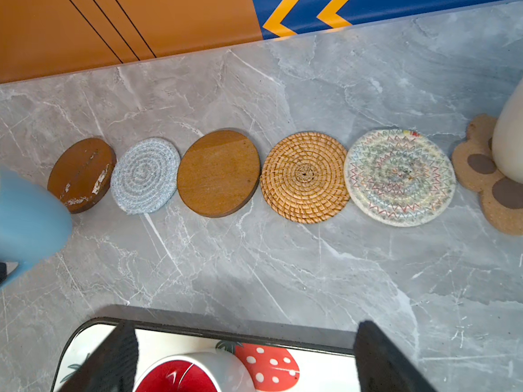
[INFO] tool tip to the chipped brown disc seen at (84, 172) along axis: 324 millimetres
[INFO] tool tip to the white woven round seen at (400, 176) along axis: 213 millimetres
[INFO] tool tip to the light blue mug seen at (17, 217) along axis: 161 millimetres
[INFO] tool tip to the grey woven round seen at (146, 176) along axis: 298 millimetres
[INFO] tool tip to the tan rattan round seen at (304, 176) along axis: 241 millimetres
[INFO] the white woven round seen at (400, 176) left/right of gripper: Right
